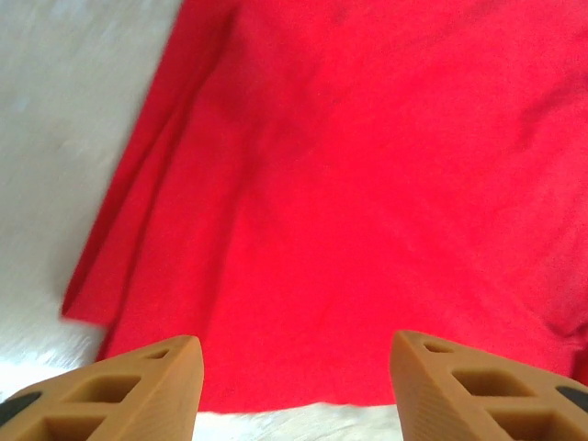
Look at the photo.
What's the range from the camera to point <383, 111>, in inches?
~7.3 in

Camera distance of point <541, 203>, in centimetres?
~29.9 cm

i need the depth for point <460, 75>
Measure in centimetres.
~21.8 cm

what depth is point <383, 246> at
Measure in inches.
~7.8 in

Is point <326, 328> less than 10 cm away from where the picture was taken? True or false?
false

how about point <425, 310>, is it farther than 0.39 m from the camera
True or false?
false

